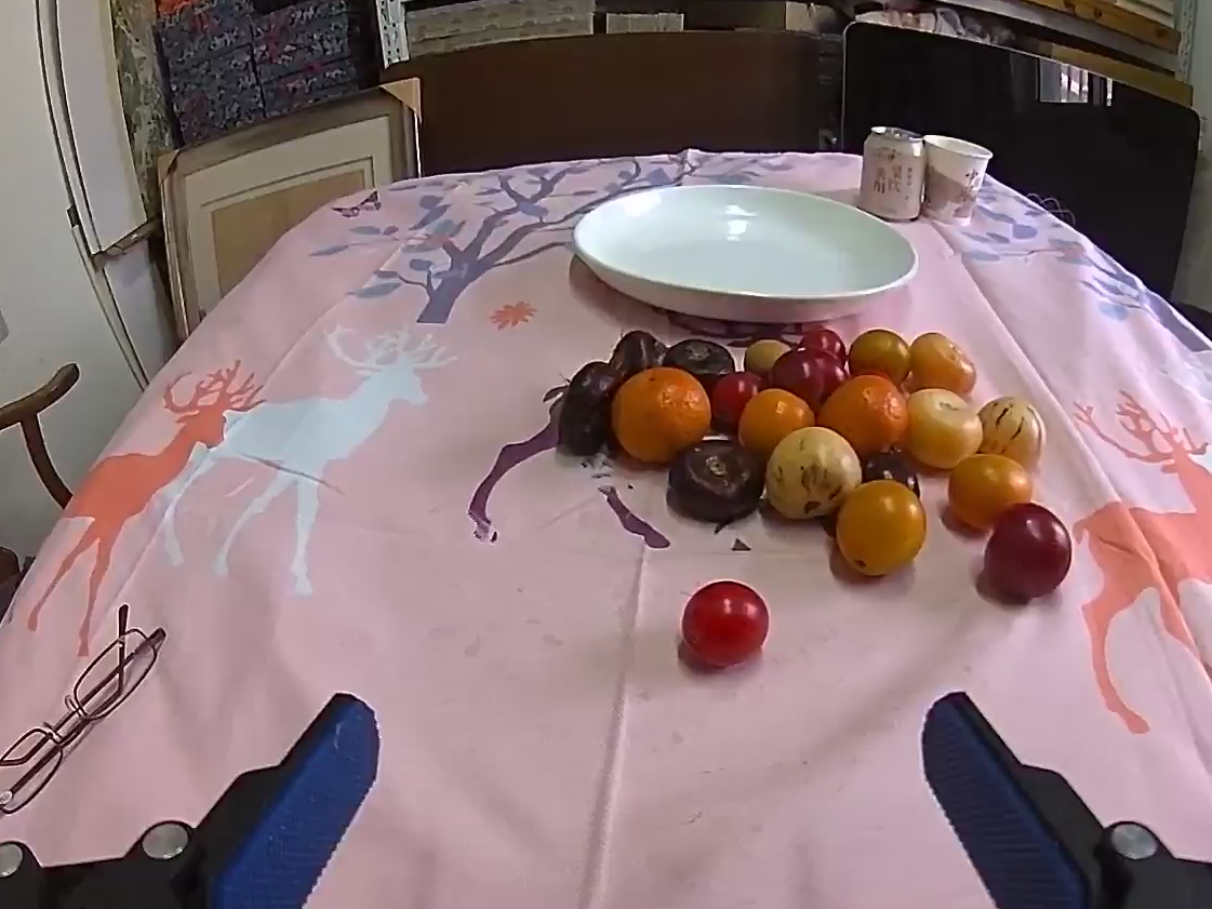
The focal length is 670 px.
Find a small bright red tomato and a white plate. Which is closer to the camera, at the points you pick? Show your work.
Small bright red tomato: at (727, 616), depth ≈ 22.6 cm
White plate: at (697, 251), depth ≈ 50.1 cm
Comparison: 22.6 < 50.1
Closer: small bright red tomato
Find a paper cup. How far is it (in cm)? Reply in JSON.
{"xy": [956, 162], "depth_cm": 53.6}
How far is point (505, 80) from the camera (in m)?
1.106
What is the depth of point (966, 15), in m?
1.075
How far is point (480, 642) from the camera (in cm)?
24.6
